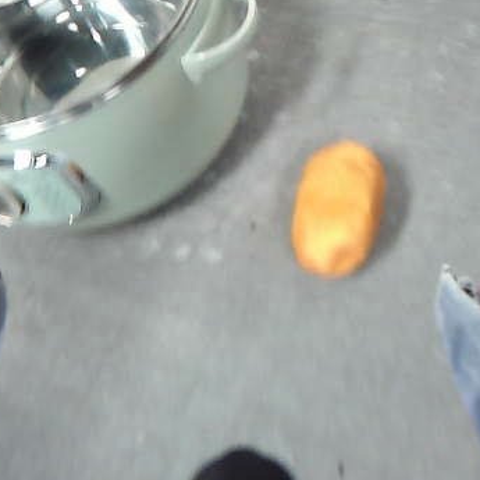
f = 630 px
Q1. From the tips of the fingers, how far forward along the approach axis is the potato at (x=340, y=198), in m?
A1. Estimated 0.238 m.

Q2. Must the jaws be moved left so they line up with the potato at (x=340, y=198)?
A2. No

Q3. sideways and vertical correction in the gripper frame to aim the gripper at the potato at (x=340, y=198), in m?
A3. It's 0.065 m to the right and 0.085 m down.

